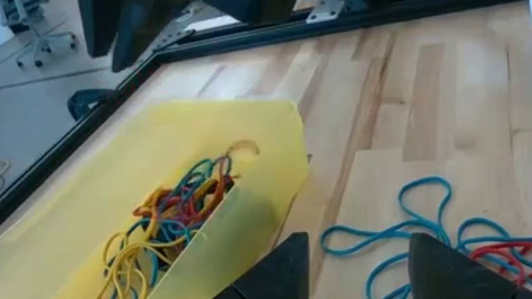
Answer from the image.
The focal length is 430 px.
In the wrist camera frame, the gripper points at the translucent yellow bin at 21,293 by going down.
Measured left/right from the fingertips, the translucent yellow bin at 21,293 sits 25.7cm to the left.
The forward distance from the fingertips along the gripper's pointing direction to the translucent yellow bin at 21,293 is 19.4cm.
